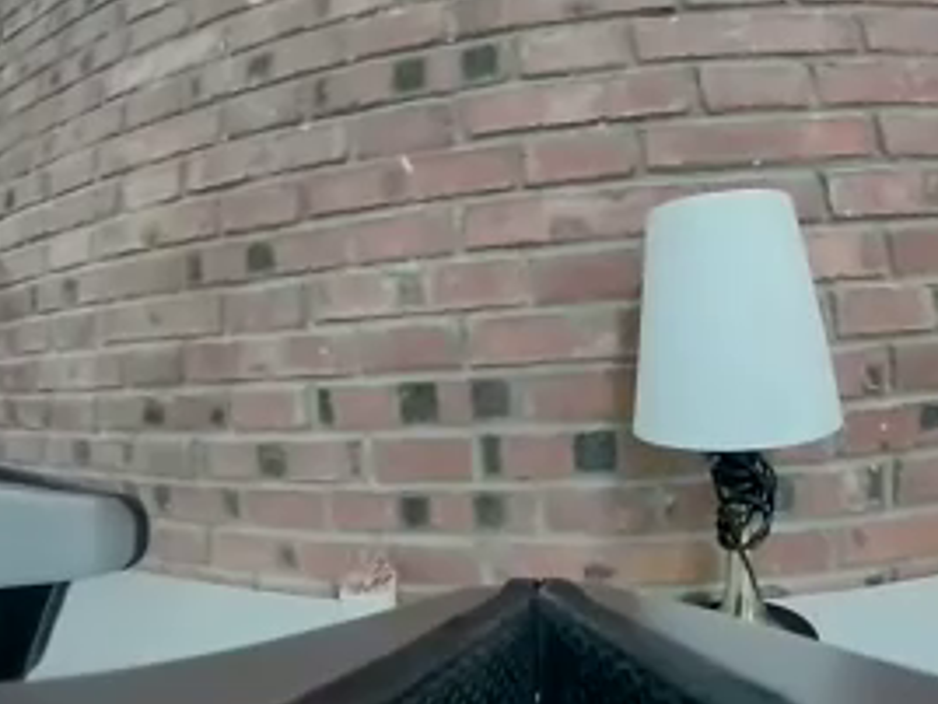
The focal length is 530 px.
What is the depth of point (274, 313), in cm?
57.2
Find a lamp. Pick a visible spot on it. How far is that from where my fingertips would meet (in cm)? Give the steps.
Where the fingertips would meet: at (502, 568), depth ≈ 10.7 cm
Lamp: at (736, 330), depth ≈ 33.7 cm
Ahead = object depth − fingertip depth = 33.7 − 10.7 = 23.0 cm
Right of the fingertips ≈ 14.0 cm
Down from the fingertips ≈ -4.6 cm
Straight-line distance = √(ahead² + right² + down²) = √(23.0² + 14.0² + (-4.6)²) = 27.3 cm
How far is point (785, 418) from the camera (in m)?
0.323
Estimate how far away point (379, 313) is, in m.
0.551
